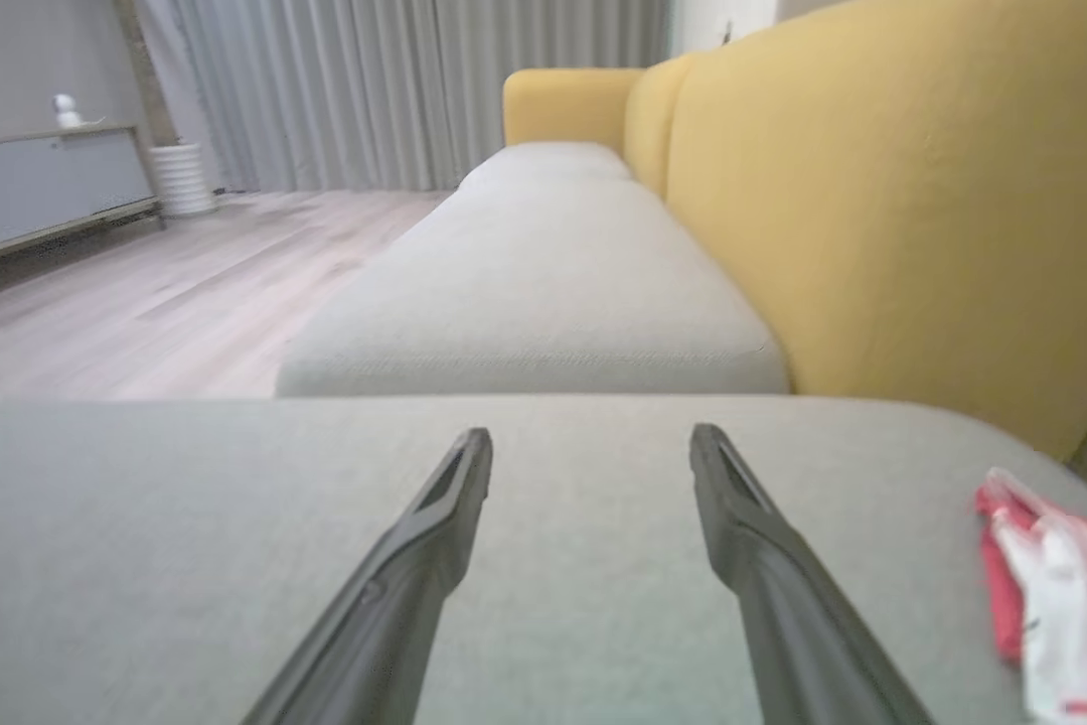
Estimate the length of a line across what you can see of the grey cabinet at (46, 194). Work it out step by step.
True size ≈ 34.3 cm
Edge pixels: (40, 138), (50, 228)
Size in the image = √((50 - 40)² + (228 - 138)²) = 91 px
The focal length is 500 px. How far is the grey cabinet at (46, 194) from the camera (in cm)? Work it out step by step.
Distance from the camera = focal length × true size / size in the image = 500 × 34.3 / 91 = 188.5 cm
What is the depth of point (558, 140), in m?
2.480
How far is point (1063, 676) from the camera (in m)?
0.163
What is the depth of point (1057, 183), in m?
0.380
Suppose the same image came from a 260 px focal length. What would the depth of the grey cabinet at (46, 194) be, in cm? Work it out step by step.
Distance from the camera = focal length × true size / size in the image = 260 × 34.3 / 91 = 98.0 cm
